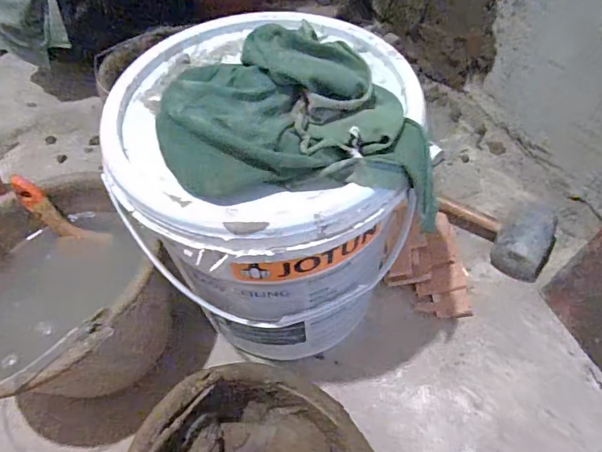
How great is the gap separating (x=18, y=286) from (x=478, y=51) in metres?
0.830

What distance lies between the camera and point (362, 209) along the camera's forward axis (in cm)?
36.8

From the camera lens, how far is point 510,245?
2.114 feet

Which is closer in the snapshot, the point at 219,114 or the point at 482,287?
the point at 219,114

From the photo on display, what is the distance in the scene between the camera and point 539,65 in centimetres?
71.9

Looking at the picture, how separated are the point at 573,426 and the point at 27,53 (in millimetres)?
1144

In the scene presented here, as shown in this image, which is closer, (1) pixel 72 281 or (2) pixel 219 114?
(2) pixel 219 114

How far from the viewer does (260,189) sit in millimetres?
375

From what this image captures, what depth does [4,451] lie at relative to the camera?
60.7 centimetres

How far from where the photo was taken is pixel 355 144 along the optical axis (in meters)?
0.380

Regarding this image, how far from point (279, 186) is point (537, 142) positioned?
0.592 meters

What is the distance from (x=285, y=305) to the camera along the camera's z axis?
47.3 centimetres

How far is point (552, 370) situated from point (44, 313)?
67.2 cm

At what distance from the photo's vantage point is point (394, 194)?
1.271 ft

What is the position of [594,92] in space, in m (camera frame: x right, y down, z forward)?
(0.417, -0.190, 0.648)

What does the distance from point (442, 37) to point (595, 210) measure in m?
0.442

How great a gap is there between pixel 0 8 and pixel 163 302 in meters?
0.657

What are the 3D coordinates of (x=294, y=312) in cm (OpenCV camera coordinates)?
(-0.7, 9.2, 48.6)

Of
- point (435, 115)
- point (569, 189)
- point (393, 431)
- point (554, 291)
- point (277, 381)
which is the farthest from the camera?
point (435, 115)

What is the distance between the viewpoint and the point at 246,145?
1.200ft

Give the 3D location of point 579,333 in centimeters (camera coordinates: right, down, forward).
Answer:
(37.2, 14.4, 61.0)

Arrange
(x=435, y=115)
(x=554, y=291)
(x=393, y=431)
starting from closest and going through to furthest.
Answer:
1. (x=393, y=431)
2. (x=554, y=291)
3. (x=435, y=115)

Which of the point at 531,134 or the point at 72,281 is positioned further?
the point at 531,134
